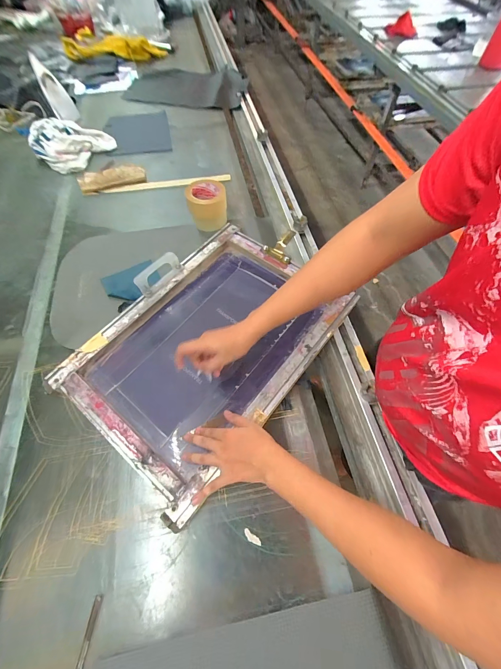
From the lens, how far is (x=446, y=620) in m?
0.248

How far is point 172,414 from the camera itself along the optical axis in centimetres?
56.2

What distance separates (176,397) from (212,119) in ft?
3.697

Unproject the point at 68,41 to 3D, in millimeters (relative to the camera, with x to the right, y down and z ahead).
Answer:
(-836, -1343, 1311)

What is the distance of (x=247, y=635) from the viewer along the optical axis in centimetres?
40.6

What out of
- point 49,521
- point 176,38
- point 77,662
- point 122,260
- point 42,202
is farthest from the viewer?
point 176,38

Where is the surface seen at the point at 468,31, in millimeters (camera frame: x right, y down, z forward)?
(1208, -1682, 1587)

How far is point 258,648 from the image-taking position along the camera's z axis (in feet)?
1.308

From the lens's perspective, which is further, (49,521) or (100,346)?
(100,346)

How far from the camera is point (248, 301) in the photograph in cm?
66.8

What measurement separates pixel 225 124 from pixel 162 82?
1.315 ft

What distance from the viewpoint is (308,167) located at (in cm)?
207.9

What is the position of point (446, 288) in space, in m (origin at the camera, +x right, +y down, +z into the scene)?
(0.193, -0.046, 0.282)

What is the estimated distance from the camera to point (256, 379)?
1.961 ft

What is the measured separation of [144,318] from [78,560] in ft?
1.443

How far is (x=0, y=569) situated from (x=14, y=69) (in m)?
1.786

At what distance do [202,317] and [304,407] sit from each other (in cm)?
30.0

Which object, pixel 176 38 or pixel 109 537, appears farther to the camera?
pixel 176 38

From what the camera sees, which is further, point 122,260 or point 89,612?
point 122,260

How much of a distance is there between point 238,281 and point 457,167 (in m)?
0.496

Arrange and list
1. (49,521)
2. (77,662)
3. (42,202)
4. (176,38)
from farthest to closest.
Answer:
(176,38), (42,202), (49,521), (77,662)

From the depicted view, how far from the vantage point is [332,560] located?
1.481ft

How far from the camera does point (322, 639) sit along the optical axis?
40.2cm
